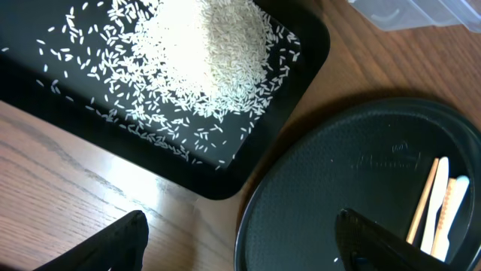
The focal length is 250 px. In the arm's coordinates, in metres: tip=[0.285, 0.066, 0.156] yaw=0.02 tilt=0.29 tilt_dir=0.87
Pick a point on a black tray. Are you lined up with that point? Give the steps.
Black tray: at (28, 16)
Going straight down, the gripper lands at: (210, 130)
Offset right in the image ≈ -0.149 m
Offset up in the image ≈ 0.102 m
Image right, in the arm's axes = (cos(yaw), sin(yaw)) = (cos(0.02), sin(0.02)) = (1.000, 0.020)
Image up, in the arm's axes = (-sin(yaw), cos(yaw)) = (-0.020, 1.000)
Move = offset right × image right + offset up × image up = -0.149 × (1.000, 0.020) + 0.102 × (-0.020, 1.000) = (-0.151, 0.099) m
Target = tip + move = (0.285, 0.066) + (-0.151, 0.099) = (0.134, 0.165) m
Distance to move = √((-0.151)² + 0.099²) = 0.181 m
Lined up (within 0.02 m)? 0.181 ≥ 0.02, so no
